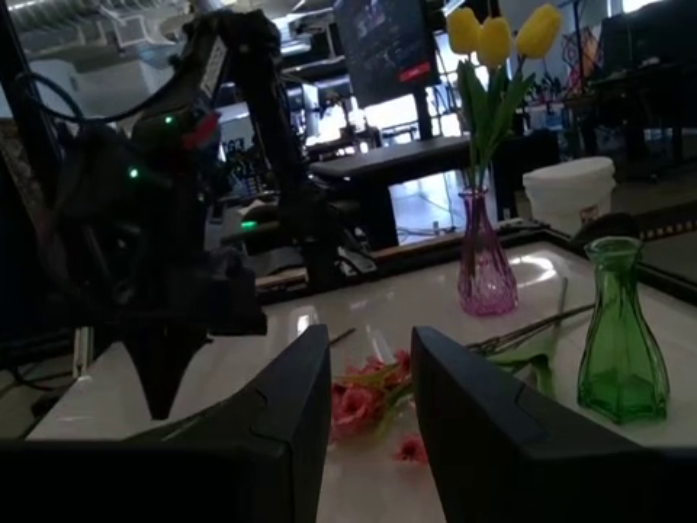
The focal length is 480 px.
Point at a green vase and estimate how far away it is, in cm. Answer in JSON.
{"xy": [623, 385], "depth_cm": 34.1}
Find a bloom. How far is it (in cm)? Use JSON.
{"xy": [468, 26], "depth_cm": 45.7}
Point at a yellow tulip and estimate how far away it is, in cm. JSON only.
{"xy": [539, 29], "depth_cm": 43.7}
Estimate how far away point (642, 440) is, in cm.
32.1
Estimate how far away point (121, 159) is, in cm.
34.4
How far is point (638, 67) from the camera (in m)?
4.338
